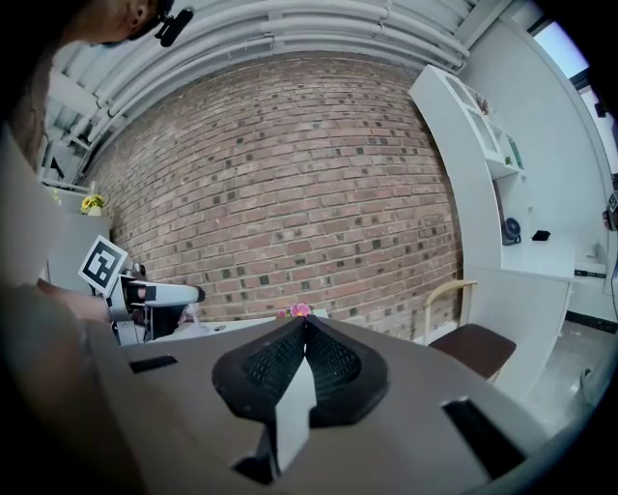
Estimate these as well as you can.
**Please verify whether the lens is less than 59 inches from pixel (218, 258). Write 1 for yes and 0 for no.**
1

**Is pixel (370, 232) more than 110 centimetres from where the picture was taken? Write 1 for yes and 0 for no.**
0

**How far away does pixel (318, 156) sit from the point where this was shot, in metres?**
The depth is 0.641 metres.

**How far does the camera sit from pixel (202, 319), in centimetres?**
Close to 61.8 centimetres.

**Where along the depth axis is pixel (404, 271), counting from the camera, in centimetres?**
That's 66.7 centimetres.

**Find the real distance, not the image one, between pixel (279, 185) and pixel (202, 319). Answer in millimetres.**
That's roughly 795 millimetres.

